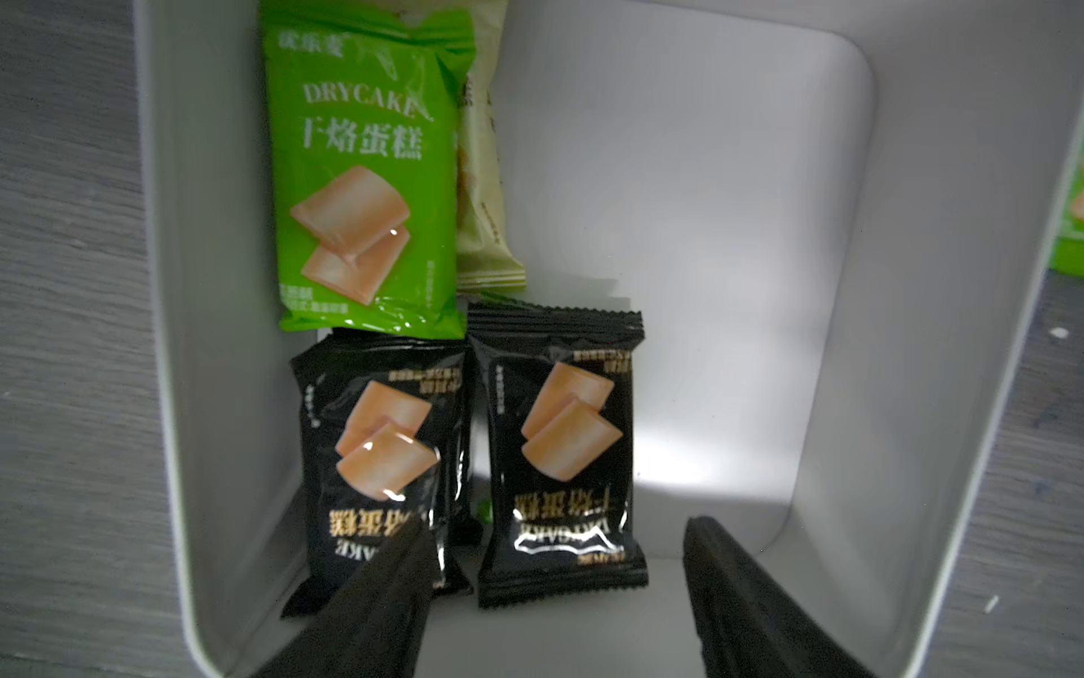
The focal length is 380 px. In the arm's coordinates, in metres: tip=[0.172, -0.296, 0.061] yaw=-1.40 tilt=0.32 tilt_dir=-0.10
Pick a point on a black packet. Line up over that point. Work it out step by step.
Black packet: pixel (562, 544)
Spot straight below the gripper: (542, 500)
Gap right in the picture: about 0.006 m
Gap up in the picture: about -0.014 m
Picture right, in the arm's axes = (cos(yaw), sin(yaw)) = (cos(-1.40), sin(-1.40)) = (0.170, -0.985)
Picture up, in the arm's axes = (-sin(yaw), cos(yaw)) = (0.985, 0.170)
Move = gap right * picture right + gap up * picture up = 0.006 * (0.170, -0.985) + (-0.014) * (0.985, 0.170) = (-0.013, -0.008) m
Goal = tip + move = (0.172, -0.296) + (-0.013, -0.008) = (0.159, -0.304) m
Length of the move = sqrt((-0.013)^2 + (-0.008)^2) = 0.015 m
Lined up before moving (within 0.02 m)? 0.015 < 0.02, so yes
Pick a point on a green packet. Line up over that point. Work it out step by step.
Green packet: pixel (367, 69)
Spot straight below the gripper: (542, 500)
Gap right in the picture: about -0.042 m
Gap up in the picture: about 0.108 m
Picture right, in the arm's axes = (cos(yaw), sin(yaw)) = (cos(-1.40), sin(-1.40)) = (0.170, -0.985)
Picture up, in the arm's axes = (-sin(yaw), cos(yaw)) = (0.985, 0.170)
Move = gap right * picture right + gap up * picture up = -0.042 * (0.170, -0.985) + 0.108 * (0.985, 0.170) = (0.099, 0.060) m
Goal = tip + move = (0.172, -0.296) + (0.099, 0.060) = (0.271, -0.236) m
Length of the move = sqrt(0.099^2 + 0.060^2) = 0.116 m
Lined up before moving (within 0.02 m)? 0.116 >= 0.02, so no
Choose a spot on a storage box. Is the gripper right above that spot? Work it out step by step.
Storage box: pixel (781, 173)
Spot straight below the gripper: (542, 500)
Gap right in the picture: about 0.085 m
Gap up in the picture: about 0.093 m
Picture right, in the arm's axes = (cos(yaw), sin(yaw)) = (cos(-1.40), sin(-1.40)) = (0.170, -0.985)
Picture up, in the arm's axes = (-sin(yaw), cos(yaw)) = (0.985, 0.170)
Move = gap right * picture right + gap up * picture up = 0.085 * (0.170, -0.985) + 0.093 * (0.985, 0.170) = (0.106, -0.068) m
Goal = tip + move = (0.172, -0.296) + (0.106, -0.068) = (0.278, -0.364) m
Length of the move = sqrt(0.106^2 + (-0.068)^2) = 0.126 m
Lined up (within 0.02 m)? 0.126 >= 0.02, so no
